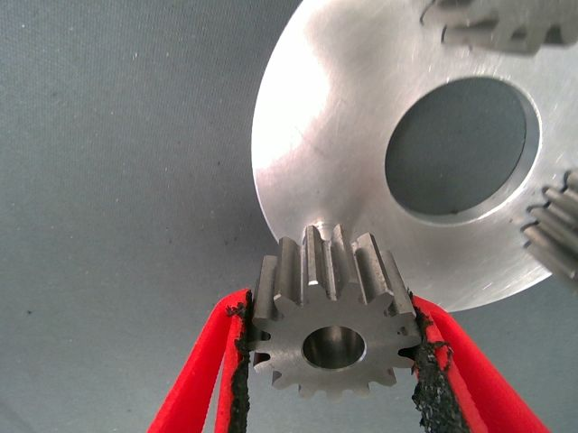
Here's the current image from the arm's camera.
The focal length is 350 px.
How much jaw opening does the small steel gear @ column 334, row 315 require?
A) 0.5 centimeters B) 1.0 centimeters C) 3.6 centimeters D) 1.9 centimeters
C)
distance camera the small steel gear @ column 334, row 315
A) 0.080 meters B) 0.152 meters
A)
